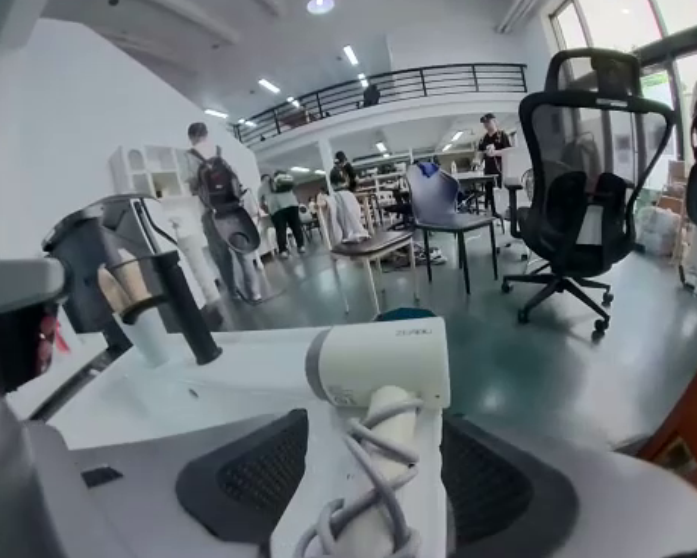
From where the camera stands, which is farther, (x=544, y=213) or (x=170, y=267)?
(x=544, y=213)

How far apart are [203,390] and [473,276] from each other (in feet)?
5.458

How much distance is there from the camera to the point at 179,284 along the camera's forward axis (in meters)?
0.302

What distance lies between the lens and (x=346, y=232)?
4.449ft

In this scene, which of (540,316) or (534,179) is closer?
(534,179)

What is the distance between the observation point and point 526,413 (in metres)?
0.521

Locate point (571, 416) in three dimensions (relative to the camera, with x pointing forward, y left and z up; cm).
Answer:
(43.7, -68.7, -41.9)

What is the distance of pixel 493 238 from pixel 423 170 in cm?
67.8

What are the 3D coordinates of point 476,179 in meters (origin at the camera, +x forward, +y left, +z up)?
(2.389, -1.504, 1.223)

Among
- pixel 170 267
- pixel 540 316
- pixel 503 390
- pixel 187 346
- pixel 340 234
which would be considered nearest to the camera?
pixel 170 267

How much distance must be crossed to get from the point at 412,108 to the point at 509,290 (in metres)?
5.294

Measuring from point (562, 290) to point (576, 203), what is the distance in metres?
0.562

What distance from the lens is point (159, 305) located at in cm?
30.3

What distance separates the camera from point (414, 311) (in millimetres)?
735

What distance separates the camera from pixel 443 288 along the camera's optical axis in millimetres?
1439

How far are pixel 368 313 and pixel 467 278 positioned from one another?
648 mm

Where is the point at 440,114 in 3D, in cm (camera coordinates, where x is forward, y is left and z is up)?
(451.7, -204.8, 392.2)

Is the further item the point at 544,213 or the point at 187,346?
the point at 544,213

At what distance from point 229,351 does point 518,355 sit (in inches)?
38.76

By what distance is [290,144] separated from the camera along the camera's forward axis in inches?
198.20

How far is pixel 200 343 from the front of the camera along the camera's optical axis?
32.6 centimetres

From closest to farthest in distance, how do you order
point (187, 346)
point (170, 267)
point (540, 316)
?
point (170, 267) < point (187, 346) < point (540, 316)

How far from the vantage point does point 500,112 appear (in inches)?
164.10
